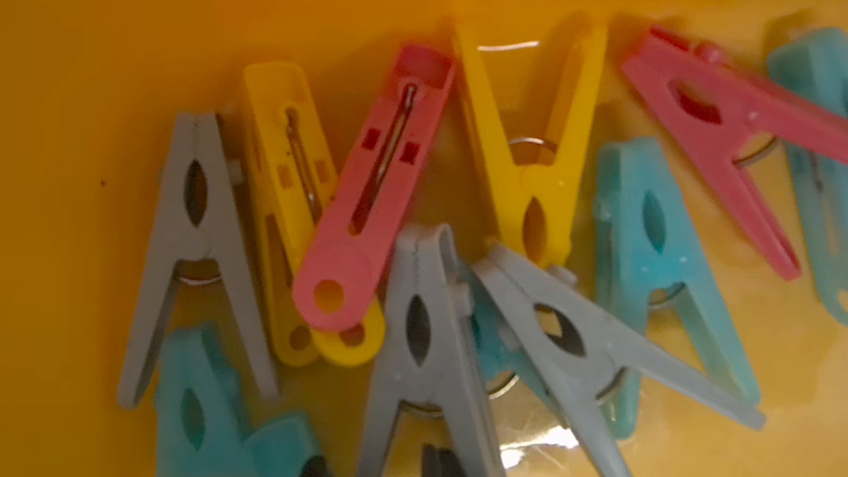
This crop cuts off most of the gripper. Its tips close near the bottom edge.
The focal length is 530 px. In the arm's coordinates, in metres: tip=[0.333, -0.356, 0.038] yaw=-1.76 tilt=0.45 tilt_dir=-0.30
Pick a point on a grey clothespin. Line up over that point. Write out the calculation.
Grey clothespin: pixel (195, 232)
Spot straight below the gripper: (360, 459)
Error right in the picture ≈ -0.032 m
Error up in the picture ≈ 0.040 m
Picture right, in the arm's axes = (cos(yaw), sin(yaw)) = (cos(-1.76), sin(-1.76)) = (-0.188, -0.982)
Picture up, in the arm's axes = (-sin(yaw), cos(yaw)) = (0.982, -0.188)
Move = error right × picture right + error up × picture up = -0.032 × (-0.188, -0.982) + 0.040 × (0.982, -0.188) = (0.045, 0.024) m
Goal = tip + move = (0.333, -0.356) + (0.045, 0.024) = (0.378, -0.332) m
Length of the move = √(0.045² + 0.024²) = 0.051 m
Already lined up (within 0.02 m)? 0.051 ≥ 0.02, so no
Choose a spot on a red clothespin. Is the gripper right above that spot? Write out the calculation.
Red clothespin: pixel (359, 225)
Spot straight below the gripper: (360, 459)
Error right in the picture ≈ 0.000 m
Error up in the picture ≈ 0.042 m
Picture right, in the arm's axes = (cos(yaw), sin(yaw)) = (cos(-1.76), sin(-1.76)) = (-0.188, -0.982)
Picture up, in the arm's axes = (-sin(yaw), cos(yaw)) = (0.982, -0.188)
Move = error right × picture right + error up × picture up = 0.000 × (-0.188, -0.982) + 0.042 × (0.982, -0.188) = (0.041, -0.008) m
Goal = tip + move = (0.333, -0.356) + (0.041, -0.008) = (0.374, -0.364) m
Length of the move = √(0.041² + (-0.008)²) = 0.042 m
Lined up (within 0.02 m)? 0.042 ≥ 0.02, so no
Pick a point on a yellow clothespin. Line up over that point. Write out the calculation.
Yellow clothespin: pixel (290, 168)
Spot straight below the gripper: (360, 459)
Error right in the picture ≈ -0.012 m
Error up in the picture ≈ 0.052 m
Picture right, in the arm's axes = (cos(yaw), sin(yaw)) = (cos(-1.76), sin(-1.76)) = (-0.188, -0.982)
Picture up, in the arm's axes = (-sin(yaw), cos(yaw)) = (0.982, -0.188)
Move = error right × picture right + error up × picture up = -0.012 × (-0.188, -0.982) + 0.052 × (0.982, -0.188) = (0.053, 0.002) m
Goal = tip + move = (0.333, -0.356) + (0.053, 0.002) = (0.386, -0.354) m
Length of the move = √(0.053² + 0.002²) = 0.053 m
Already lined up (within 0.02 m)? 0.053 ≥ 0.02, so no
